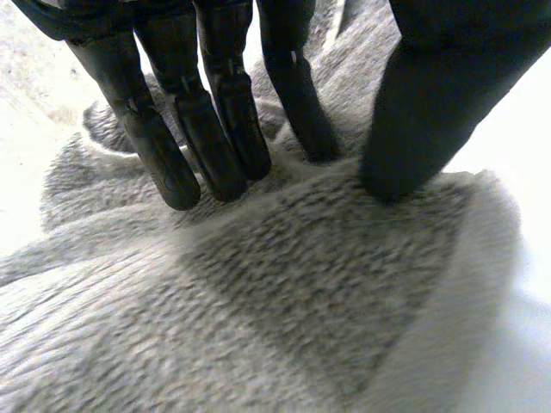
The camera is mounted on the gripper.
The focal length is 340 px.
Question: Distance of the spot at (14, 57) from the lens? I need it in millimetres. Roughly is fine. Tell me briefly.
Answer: Approximately 556 mm.

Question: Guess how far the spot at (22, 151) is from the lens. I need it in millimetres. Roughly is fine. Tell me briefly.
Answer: 580 mm.

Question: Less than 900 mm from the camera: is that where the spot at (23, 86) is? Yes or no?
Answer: yes

